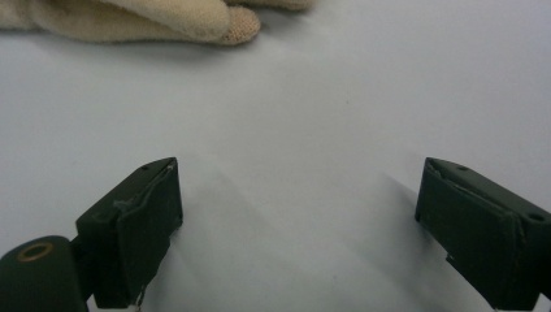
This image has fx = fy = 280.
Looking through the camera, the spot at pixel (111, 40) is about 142 millimetres away.
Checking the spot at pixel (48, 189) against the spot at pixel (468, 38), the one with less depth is the spot at pixel (48, 189).
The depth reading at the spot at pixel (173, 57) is 139 millimetres.
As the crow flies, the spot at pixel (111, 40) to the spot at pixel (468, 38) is 184 millimetres.
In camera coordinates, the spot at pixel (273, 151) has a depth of 116 millimetres.
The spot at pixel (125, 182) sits 72 millimetres from the camera.
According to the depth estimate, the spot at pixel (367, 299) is 92 millimetres from the camera.
